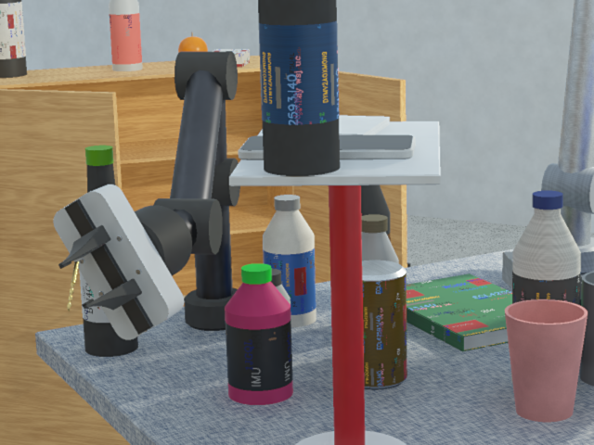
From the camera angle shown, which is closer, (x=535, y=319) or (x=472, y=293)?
(x=535, y=319)

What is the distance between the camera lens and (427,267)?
6.066 ft

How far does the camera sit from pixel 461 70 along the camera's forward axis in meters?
5.110

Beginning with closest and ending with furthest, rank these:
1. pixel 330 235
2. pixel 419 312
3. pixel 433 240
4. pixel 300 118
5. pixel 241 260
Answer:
pixel 300 118 < pixel 330 235 < pixel 419 312 < pixel 241 260 < pixel 433 240

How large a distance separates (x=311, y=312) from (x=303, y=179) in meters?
0.585

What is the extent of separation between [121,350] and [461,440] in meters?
0.437

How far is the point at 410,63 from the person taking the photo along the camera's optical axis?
5.202 m

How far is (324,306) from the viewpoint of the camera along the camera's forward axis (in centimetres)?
169.3

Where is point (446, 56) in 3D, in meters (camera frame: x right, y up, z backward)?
(0.557, 0.619, -5.125)

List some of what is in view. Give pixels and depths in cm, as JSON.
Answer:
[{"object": "cup", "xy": [545, 356], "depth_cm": 129.1}, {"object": "book", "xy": [459, 311], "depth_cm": 160.1}]

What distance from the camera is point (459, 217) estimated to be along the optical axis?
5.248m

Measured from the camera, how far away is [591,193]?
5.799 ft

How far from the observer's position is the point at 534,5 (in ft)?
16.150

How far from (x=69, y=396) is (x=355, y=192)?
1798 mm

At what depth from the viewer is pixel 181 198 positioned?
4.571 ft

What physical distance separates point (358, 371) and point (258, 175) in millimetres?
236

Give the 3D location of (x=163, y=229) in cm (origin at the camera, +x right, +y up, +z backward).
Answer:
(-12.3, -0.6, -126.9)

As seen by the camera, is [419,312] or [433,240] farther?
[433,240]
